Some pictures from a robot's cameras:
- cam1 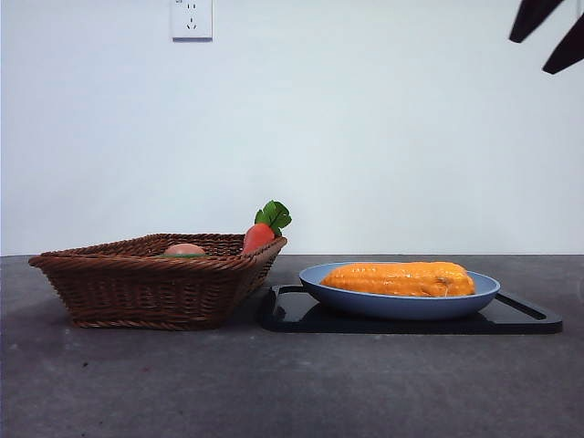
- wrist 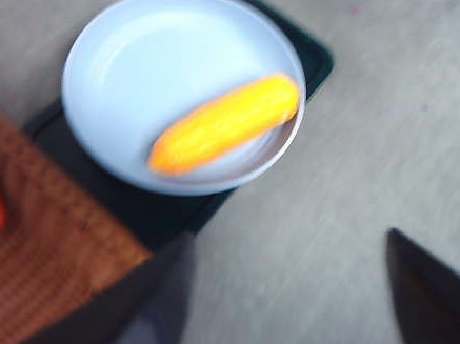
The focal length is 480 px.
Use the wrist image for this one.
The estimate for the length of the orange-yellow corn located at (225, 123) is 14.5 cm.
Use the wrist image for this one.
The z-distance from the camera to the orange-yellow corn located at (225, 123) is 40.0 cm.
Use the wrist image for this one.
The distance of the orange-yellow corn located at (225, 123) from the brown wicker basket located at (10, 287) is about 19.5 cm.
